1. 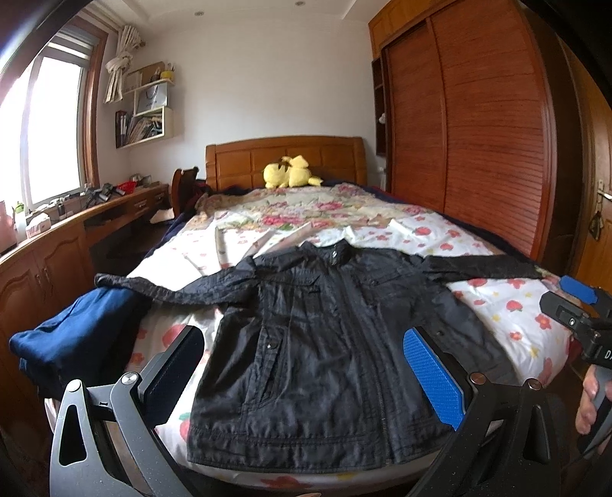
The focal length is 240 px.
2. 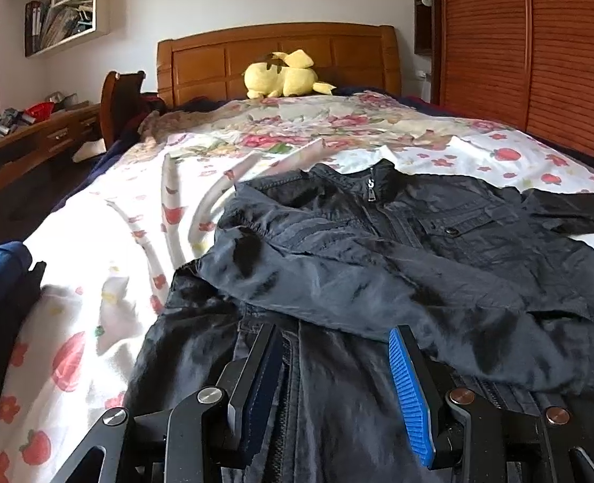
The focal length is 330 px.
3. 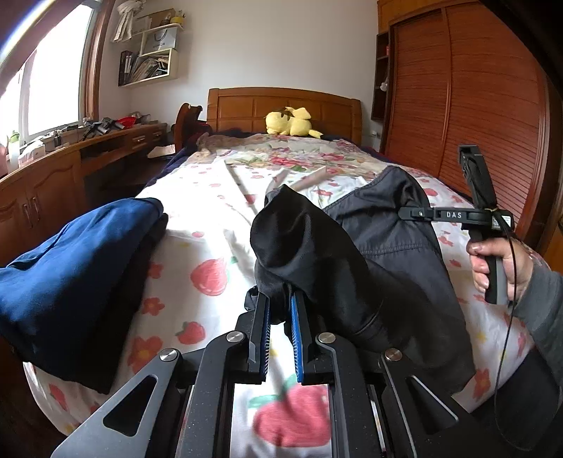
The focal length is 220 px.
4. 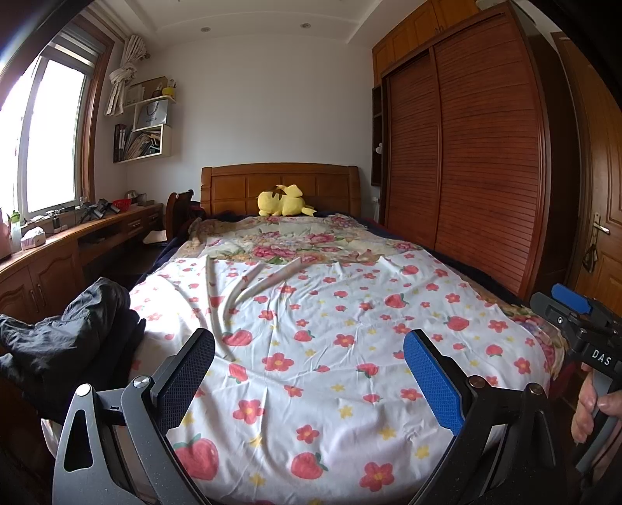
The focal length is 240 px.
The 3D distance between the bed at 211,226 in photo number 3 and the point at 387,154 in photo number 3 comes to 192.4 centimeters.
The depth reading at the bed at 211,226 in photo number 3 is 37.0 centimeters.
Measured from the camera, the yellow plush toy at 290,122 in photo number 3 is 153.1 centimeters away.
